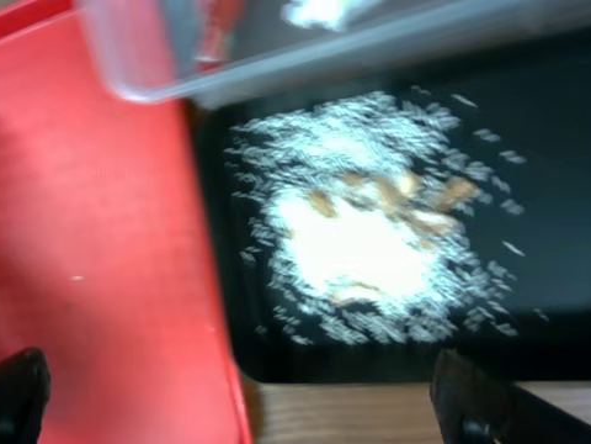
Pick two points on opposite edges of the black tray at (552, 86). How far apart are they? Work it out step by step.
Actual size ~ 19.3 cm
Opposite edges: (415, 67), (419, 380)
Size in pixels = sqrt((419 - 415)**2 + (380 - 67)**2) = 313 px
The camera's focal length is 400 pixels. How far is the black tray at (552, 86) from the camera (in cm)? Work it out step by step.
Distance from the camera = focal length * actual size / size in pixels = 400 * 19.3 / 313 = 24.7 cm
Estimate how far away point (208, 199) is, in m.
0.27
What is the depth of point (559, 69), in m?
0.22
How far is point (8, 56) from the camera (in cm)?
32.7
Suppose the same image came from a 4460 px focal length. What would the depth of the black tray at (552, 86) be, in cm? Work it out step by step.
Distance from the camera = focal length * actual size / size in pixels = 4460 * 19.3 / 313 = 275.0 cm
